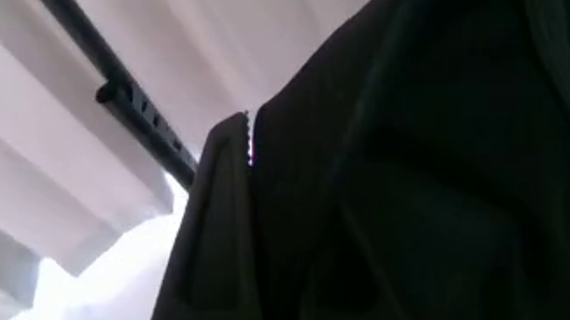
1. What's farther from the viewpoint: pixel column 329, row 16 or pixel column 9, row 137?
pixel column 329, row 16
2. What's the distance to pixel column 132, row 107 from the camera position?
around 50.9 centimetres
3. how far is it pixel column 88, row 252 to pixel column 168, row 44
around 52.4 centimetres
